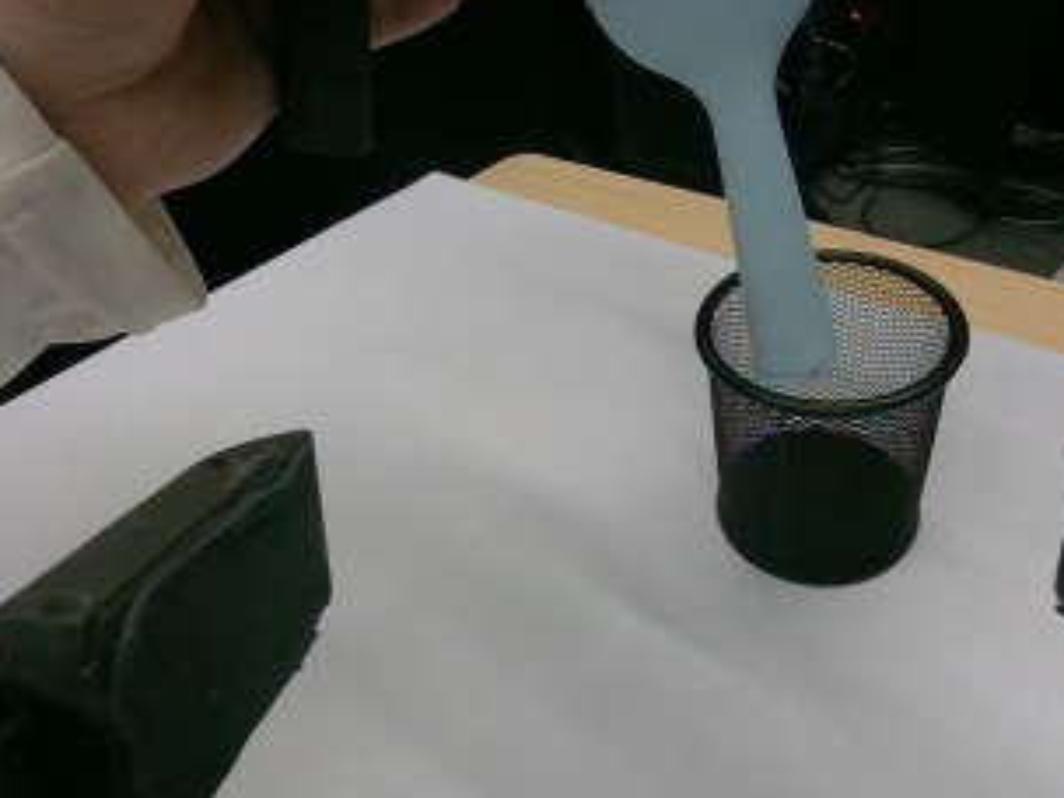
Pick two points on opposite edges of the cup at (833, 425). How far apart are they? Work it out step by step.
Real span ~ 12.5 cm
Edges: (833, 253), (833, 582)
Span in the image = 582 - 253 = 329 px
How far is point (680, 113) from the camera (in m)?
1.704
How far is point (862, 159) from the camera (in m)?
1.940
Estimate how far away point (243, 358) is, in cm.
45.8
